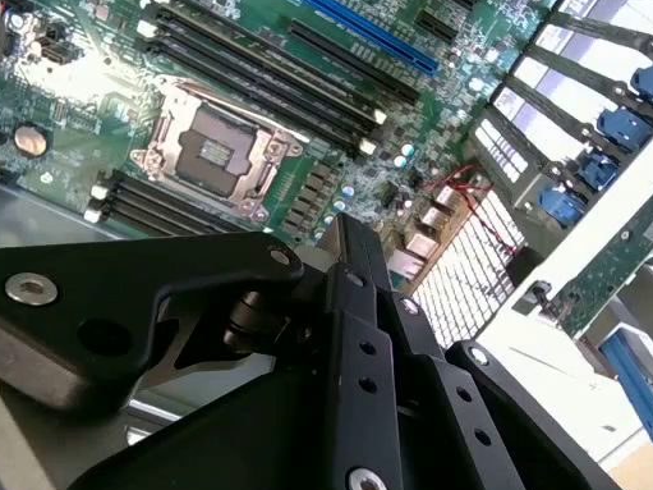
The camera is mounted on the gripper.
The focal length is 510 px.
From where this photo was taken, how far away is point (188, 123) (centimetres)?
around 33.3 centimetres

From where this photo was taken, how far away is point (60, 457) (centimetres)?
around 6.1 centimetres

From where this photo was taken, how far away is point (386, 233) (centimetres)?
around 37.4 centimetres

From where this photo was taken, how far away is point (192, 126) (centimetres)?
around 33.4 centimetres

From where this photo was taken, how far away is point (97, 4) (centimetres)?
around 30.2 centimetres

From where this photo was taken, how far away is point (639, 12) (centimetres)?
around 22.3 centimetres

